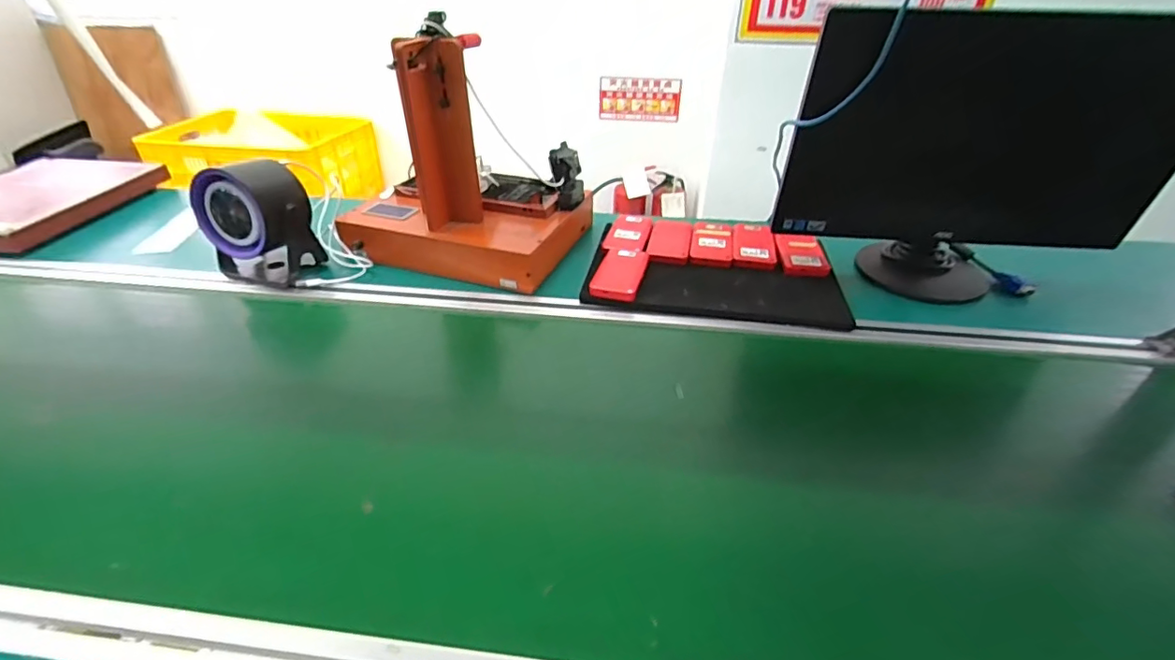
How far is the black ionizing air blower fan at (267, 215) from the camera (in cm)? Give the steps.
Edge pixels: (241, 162), (283, 287)
Actual span ≈ 18.6 cm
Span in pixels = √((283 - 241)² + (287 - 162)²) = 132 px
Focal length ≈ 520 px
Depth = focal length · actual span / span in pixels = 520 · 18.6 / 132 = 73.3 cm
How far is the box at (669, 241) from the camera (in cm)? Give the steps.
Edge pixels: (672, 220), (665, 262)
Actual span ≈ 6.8 cm
Span in pixels = √((672 - 665)² + (262 - 220)²) = 43 px
Depth = focal length · actual span / span in pixels = 520 · 6.8 / 43 = 82.2 cm
